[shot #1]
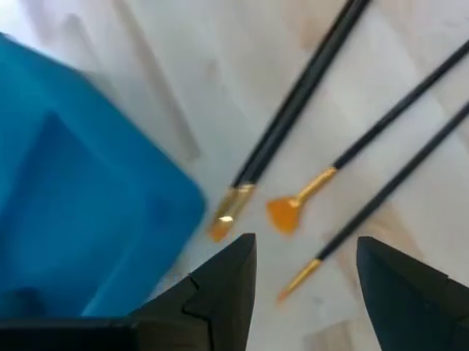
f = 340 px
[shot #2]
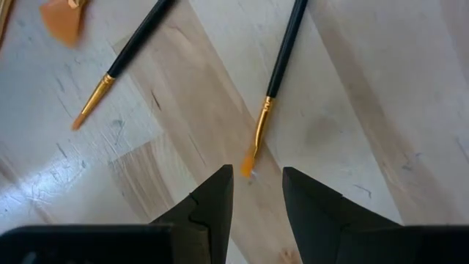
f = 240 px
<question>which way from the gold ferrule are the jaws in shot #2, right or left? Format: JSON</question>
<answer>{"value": "right"}</answer>
